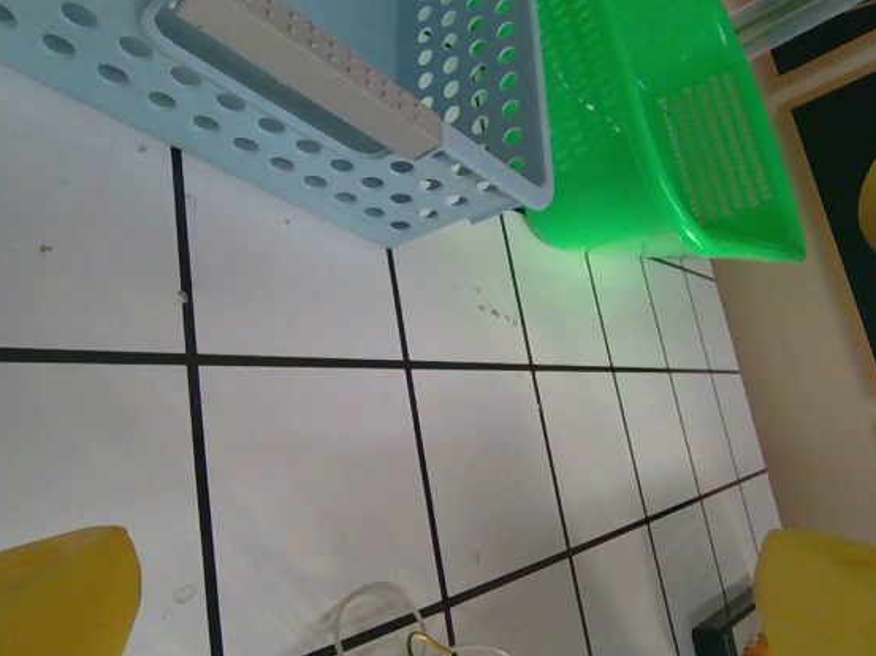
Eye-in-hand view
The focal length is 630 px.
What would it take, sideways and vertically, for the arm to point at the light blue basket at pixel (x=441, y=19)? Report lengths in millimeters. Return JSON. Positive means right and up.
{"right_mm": 0, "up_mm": 73}
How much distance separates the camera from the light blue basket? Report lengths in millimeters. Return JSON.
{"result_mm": 311}
